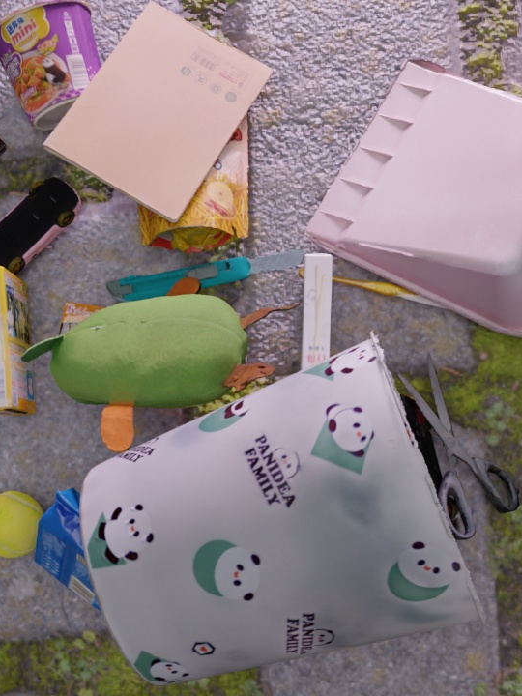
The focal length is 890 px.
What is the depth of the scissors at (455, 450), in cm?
82.1
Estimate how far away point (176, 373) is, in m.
0.76
